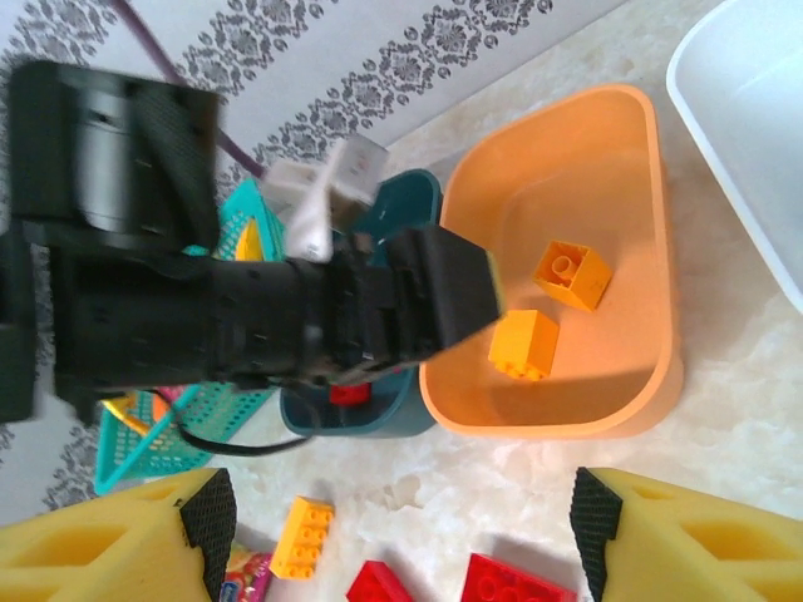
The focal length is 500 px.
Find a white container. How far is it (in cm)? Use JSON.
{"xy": [734, 75], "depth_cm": 31.8}
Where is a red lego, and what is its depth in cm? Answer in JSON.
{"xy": [492, 580], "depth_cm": 29.8}
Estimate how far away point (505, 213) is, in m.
0.434
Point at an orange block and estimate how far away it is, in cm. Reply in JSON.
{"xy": [525, 335], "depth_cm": 33.6}
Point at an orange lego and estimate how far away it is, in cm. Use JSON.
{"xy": [572, 275], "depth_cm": 32.4}
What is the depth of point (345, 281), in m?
0.216
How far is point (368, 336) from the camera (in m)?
0.203
